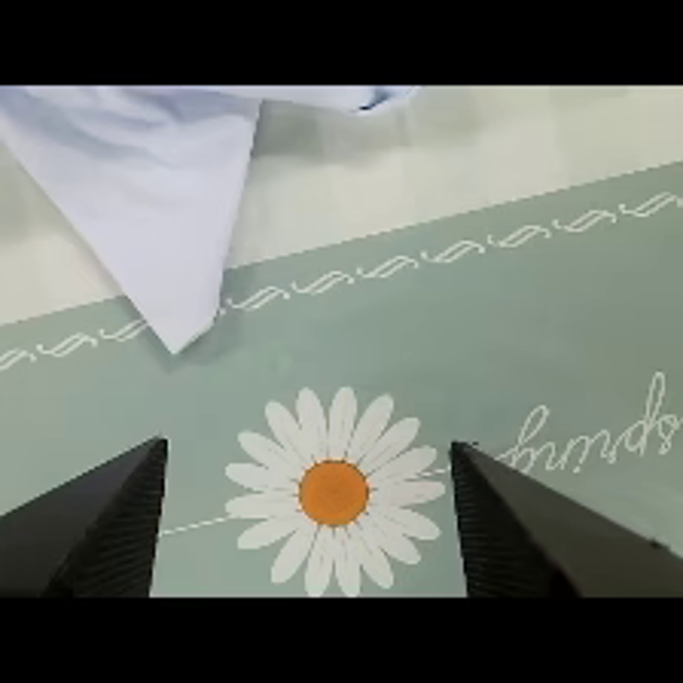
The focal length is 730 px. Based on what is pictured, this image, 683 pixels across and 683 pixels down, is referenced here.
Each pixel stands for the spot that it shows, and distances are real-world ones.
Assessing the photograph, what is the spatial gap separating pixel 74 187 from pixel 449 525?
0.890 feet

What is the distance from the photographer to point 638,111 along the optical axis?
1.237ft

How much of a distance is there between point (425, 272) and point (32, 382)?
219 mm

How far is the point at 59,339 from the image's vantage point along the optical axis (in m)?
0.391

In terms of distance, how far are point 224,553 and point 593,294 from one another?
0.807 ft

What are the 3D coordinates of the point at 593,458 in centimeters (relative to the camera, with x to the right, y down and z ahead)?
(15.1, 5.8, 40.2)

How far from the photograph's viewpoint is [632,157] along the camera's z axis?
380 millimetres

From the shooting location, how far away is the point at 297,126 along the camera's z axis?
37.7 cm

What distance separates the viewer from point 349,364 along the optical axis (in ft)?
1.293

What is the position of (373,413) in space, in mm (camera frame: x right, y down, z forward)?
(30, 32, 398)

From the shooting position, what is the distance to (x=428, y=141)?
37.9 cm

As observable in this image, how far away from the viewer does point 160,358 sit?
39.3cm

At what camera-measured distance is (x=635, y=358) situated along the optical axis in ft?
1.295

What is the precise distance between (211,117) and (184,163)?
0.027 m

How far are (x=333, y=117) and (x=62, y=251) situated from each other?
15.8 centimetres

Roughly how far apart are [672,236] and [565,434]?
0.390 feet

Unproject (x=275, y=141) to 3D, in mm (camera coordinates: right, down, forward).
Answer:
(-22, -109, 377)

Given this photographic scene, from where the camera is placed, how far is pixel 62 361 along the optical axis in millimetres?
393
